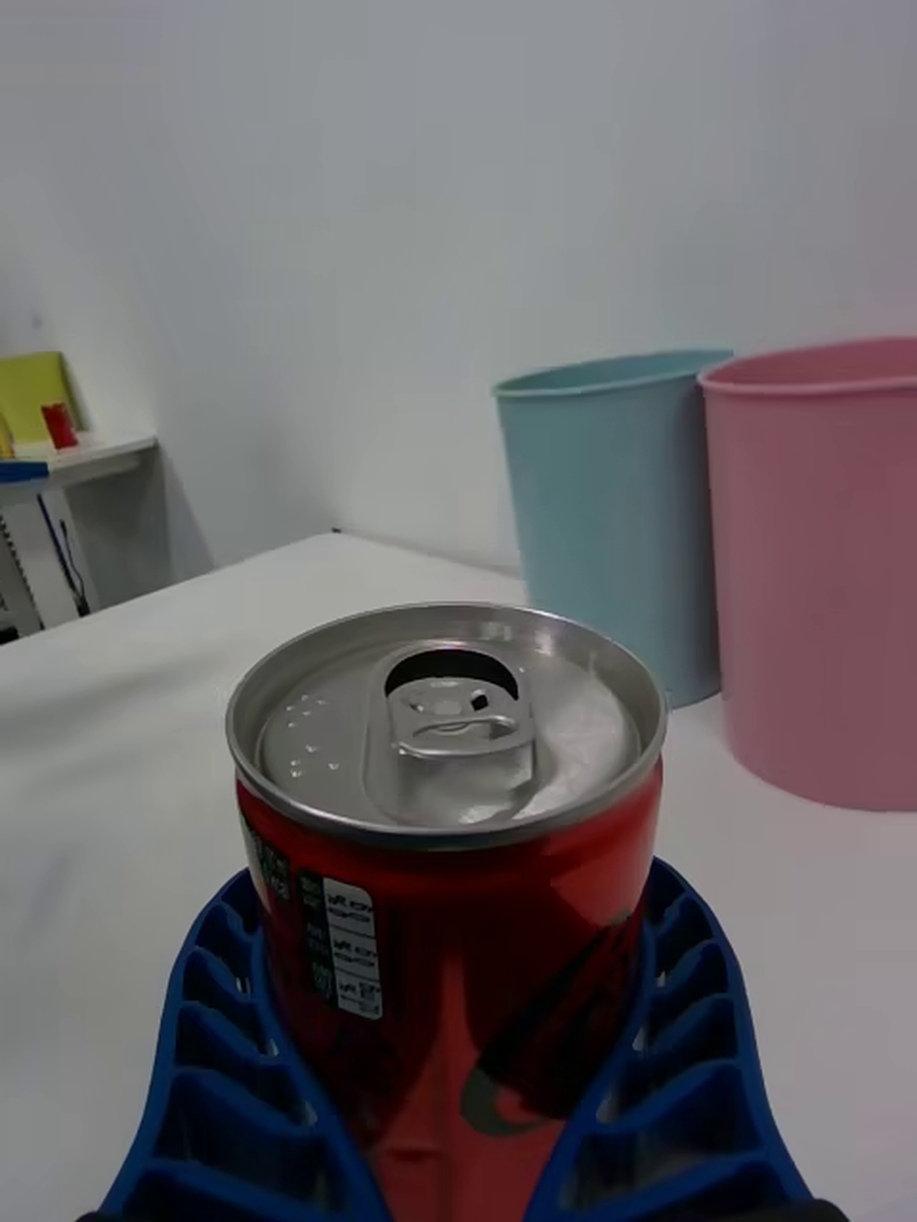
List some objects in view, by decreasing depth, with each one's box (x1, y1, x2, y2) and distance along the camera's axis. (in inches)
- light blue trash bin: [495, 351, 730, 706], 17.6 in
- pink trash bin: [701, 338, 917, 810], 13.1 in

